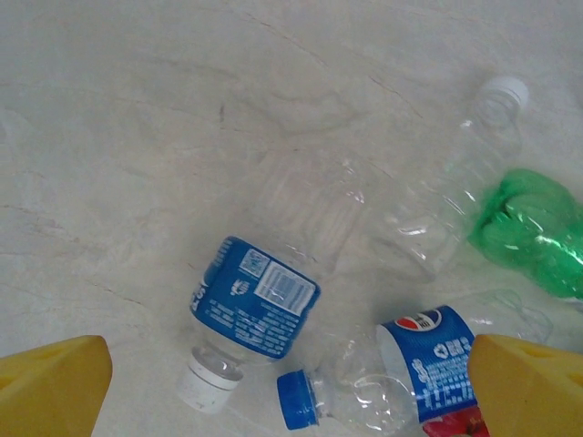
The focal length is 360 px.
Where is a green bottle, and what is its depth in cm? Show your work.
Position in the image: (537, 228)
Edge pixels: (523, 271), (568, 191)
Apparent span = sqrt((568 - 523)^2 + (271 - 191)^2) = 92 px
Real span: about 5.5 cm
Distance from the camera = focal length * real span / apparent span = 360 * 5.5 / 92 = 21.5 cm
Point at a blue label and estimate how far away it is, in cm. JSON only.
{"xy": [255, 305], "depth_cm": 17.6}
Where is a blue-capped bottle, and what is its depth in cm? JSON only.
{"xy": [401, 373], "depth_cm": 18.6}
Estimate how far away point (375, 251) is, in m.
0.231
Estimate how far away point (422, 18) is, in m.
0.276
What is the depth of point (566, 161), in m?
0.270
